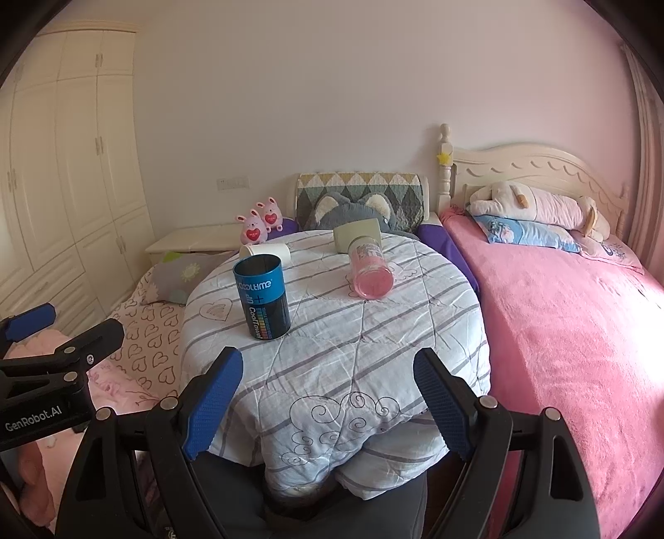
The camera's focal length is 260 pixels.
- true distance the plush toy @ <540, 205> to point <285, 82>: 1586 mm
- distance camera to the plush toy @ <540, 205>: 957 mm
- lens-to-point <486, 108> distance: 977 mm
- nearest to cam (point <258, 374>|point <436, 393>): point <436, 393>
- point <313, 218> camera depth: 1239 mm
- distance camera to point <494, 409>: 66 mm
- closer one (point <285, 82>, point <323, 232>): point <323, 232>
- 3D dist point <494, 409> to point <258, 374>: 289 mm
